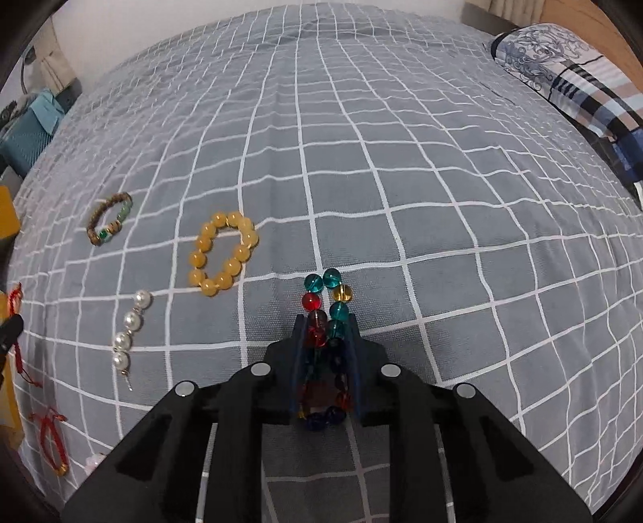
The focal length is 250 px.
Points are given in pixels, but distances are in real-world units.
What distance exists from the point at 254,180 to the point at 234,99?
192 mm

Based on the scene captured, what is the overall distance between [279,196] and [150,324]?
0.118 meters

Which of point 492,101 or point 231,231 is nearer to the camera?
point 231,231

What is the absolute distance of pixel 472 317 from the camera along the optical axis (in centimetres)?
12.0

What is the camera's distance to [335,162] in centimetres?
17.3

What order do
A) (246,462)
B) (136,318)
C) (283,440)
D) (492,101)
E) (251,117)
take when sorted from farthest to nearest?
(492,101)
(251,117)
(136,318)
(283,440)
(246,462)

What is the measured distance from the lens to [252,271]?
13.6 centimetres

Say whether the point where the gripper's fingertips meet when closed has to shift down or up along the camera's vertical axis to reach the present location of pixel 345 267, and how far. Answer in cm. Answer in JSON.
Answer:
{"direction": "up", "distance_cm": 3.4}

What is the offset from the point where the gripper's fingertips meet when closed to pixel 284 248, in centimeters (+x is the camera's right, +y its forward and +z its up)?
(-2.7, 1.2, 4.4)

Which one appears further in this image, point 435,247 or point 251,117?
point 251,117

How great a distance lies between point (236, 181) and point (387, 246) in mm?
116

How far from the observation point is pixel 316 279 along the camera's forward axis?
130mm

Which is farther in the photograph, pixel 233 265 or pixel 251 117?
pixel 251 117

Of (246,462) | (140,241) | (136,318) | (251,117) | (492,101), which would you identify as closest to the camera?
(246,462)

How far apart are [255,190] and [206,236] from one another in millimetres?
46

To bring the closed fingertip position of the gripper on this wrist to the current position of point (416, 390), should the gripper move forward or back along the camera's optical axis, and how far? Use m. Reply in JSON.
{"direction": "back", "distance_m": 0.063}

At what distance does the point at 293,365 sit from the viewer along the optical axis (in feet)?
0.272

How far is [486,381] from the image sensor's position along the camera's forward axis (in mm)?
103

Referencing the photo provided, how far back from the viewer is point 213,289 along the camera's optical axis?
13.0 centimetres

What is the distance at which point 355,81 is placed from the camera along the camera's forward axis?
278 mm

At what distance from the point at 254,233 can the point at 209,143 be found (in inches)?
5.14

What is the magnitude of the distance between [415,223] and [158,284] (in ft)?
0.551

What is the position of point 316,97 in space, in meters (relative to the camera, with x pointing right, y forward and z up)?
(-0.015, 0.249, 0.195)

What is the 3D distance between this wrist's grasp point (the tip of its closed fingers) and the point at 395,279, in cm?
4.4

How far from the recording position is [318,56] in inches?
13.91

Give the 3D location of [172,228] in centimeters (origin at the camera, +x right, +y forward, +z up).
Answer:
(-11.1, 15.1, 2.4)

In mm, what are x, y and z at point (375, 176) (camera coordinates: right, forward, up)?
(33, 166, 61)
